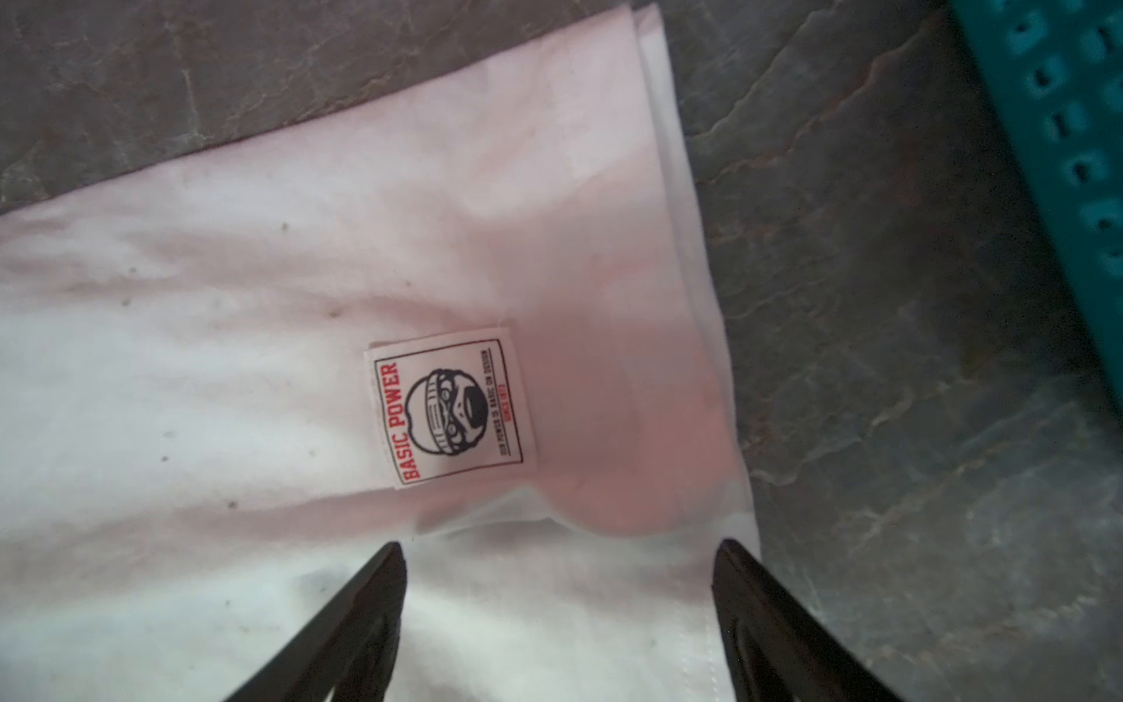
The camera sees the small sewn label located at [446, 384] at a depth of 11.4 centimeters.
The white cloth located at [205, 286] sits 12.1 centimeters from the camera.
